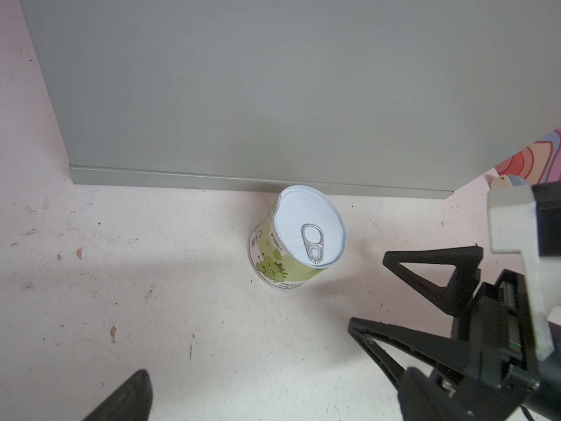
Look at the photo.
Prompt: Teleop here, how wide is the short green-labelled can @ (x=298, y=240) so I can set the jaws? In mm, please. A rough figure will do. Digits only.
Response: 65

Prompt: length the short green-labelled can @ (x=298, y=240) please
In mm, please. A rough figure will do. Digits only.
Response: 93

